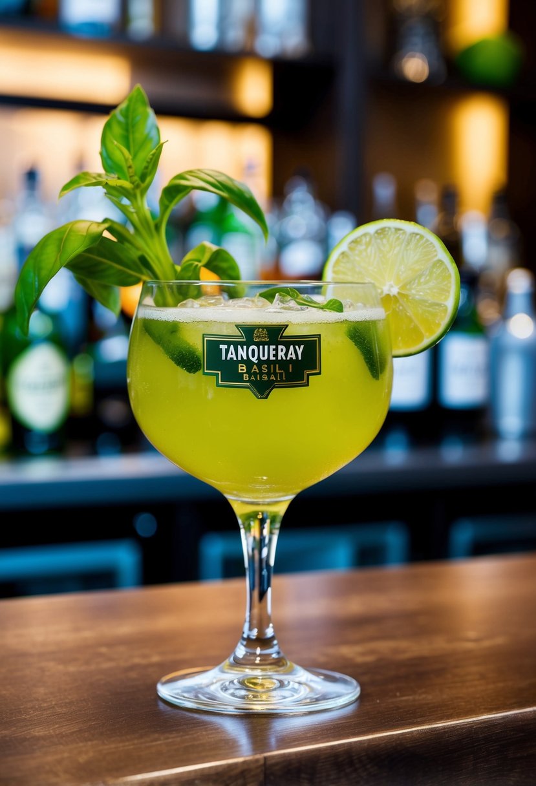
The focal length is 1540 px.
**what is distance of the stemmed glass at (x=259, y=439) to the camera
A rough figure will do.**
approximately 670 millimetres

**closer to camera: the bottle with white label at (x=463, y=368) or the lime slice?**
the lime slice

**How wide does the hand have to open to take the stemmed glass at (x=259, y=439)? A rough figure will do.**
approximately 98 millimetres

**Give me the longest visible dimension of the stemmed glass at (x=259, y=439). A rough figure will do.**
approximately 188 millimetres

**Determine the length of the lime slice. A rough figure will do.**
approximately 64 millimetres

